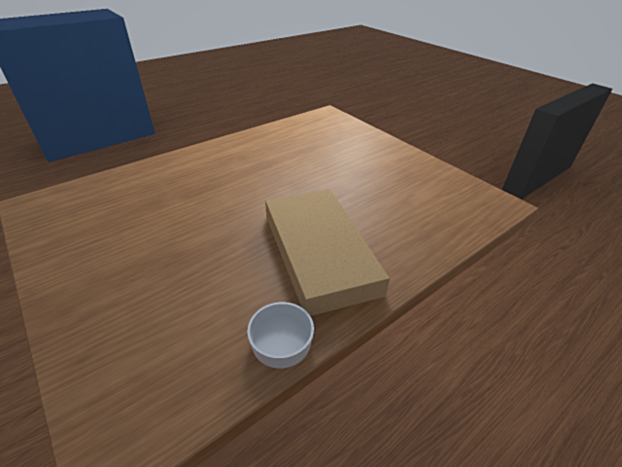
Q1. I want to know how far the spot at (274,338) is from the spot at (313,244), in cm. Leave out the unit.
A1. 15

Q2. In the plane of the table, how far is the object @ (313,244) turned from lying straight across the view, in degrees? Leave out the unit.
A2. 72

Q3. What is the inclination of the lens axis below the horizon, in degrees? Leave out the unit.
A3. 40

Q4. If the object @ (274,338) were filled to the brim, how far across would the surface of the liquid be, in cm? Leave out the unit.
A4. 7

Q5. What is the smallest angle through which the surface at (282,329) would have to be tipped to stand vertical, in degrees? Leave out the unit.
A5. 90

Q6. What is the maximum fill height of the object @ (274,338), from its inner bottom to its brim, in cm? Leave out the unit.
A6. 2

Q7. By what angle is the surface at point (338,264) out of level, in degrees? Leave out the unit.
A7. 0

